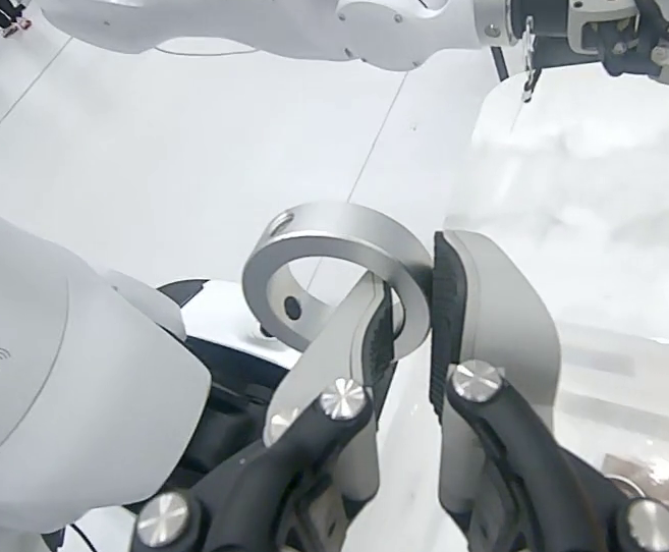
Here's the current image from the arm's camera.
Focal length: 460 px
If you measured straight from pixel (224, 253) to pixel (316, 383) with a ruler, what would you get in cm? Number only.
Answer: 153.2
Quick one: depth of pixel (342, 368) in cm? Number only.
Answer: 9.7
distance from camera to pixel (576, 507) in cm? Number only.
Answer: 6.1
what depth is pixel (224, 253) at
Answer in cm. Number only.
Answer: 158.6
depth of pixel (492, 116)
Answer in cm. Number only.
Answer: 46.3
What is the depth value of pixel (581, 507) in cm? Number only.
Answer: 6.1
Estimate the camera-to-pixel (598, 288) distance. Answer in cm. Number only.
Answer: 33.4
